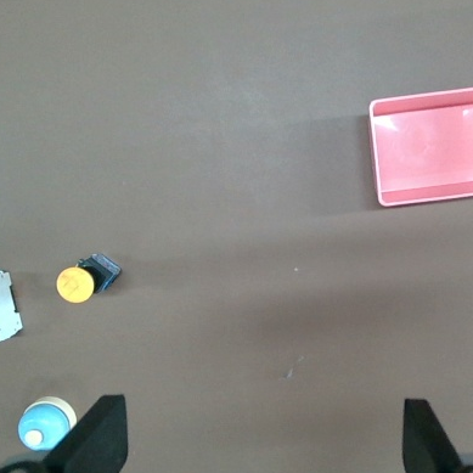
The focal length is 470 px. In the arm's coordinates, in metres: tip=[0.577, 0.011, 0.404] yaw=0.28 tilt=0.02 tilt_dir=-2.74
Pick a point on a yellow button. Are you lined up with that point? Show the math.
Yellow button: at (74, 280)
Where the gripper would land: (295, 248)
Gap right in the image ≈ -0.232 m
Gap up in the image ≈ -0.021 m
Image right, in the arm's axes = (cos(yaw), sin(yaw)) = (cos(0.28), sin(0.28)) = (0.961, 0.276)
Image up, in the arm's axes = (-sin(yaw), cos(yaw)) = (-0.276, 0.961)
Move = gap right * image right + gap up * image up = -0.232 * (0.961, 0.276) + (-0.021) * (-0.276, 0.961) = (-0.217, -0.084) m
New position = tip + move = (0.577, 0.011) + (-0.217, -0.084) = (0.360, -0.073) m
Length of the move = sqrt((-0.217)^2 + (-0.084)^2) = 0.233 m
Lined up (within 0.02 m)? 0.233 >= 0.02, so no
